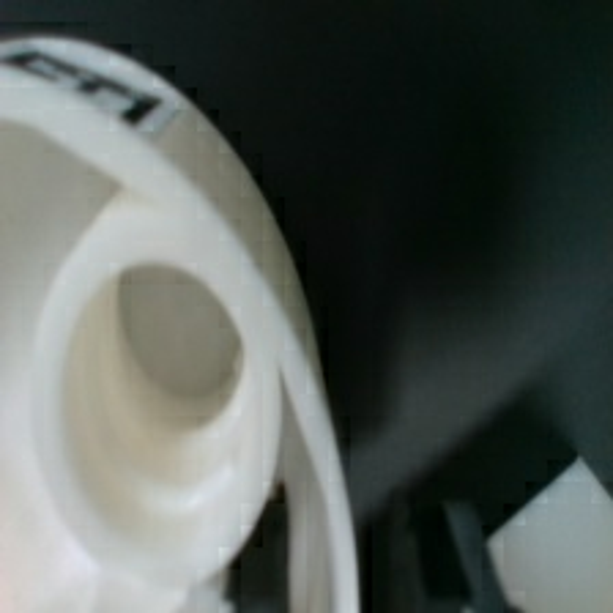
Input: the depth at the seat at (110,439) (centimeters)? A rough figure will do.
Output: Roughly 8 cm from the viewpoint.
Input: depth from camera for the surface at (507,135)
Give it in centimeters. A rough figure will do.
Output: Maybe 9 cm.
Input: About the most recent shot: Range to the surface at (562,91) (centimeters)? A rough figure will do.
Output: 9 cm.
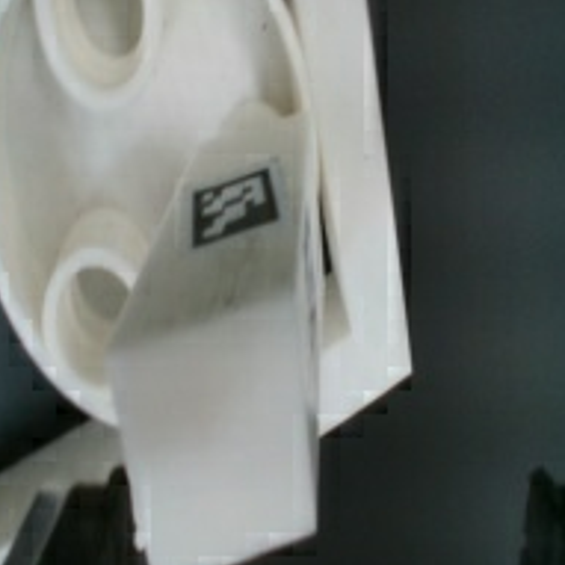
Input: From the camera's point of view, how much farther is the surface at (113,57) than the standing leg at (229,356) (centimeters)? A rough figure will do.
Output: Just about 6 cm.
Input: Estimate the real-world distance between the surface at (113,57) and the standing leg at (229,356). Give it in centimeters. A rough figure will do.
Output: Estimated: 9 cm.
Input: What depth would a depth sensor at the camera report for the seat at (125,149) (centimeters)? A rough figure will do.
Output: Roughly 16 cm.
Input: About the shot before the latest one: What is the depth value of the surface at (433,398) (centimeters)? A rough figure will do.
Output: 10 cm, roughly.
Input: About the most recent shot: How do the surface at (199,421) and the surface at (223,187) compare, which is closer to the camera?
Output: Pretty sure it's the surface at (199,421).
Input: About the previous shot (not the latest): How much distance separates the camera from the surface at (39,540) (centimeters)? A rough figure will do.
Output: I'd say 8 cm.
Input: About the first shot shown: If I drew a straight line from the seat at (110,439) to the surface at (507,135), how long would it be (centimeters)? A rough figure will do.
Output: I'd say 8 cm.
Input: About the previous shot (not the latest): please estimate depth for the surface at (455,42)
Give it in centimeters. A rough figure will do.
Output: Its depth is about 8 cm.
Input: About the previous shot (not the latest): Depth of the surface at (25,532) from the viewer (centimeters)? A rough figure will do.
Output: It's about 8 cm away.
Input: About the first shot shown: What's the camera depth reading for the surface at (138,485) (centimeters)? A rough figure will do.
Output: Maybe 8 cm.
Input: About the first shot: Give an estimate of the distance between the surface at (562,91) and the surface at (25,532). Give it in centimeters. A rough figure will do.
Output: Around 12 cm.
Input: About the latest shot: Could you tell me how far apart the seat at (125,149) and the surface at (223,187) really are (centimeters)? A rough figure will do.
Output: My estimate is 5 cm.
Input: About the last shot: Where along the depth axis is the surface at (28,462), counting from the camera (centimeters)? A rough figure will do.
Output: It's 19 cm away.
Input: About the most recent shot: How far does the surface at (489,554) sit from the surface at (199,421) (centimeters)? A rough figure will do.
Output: They're about 21 cm apart.
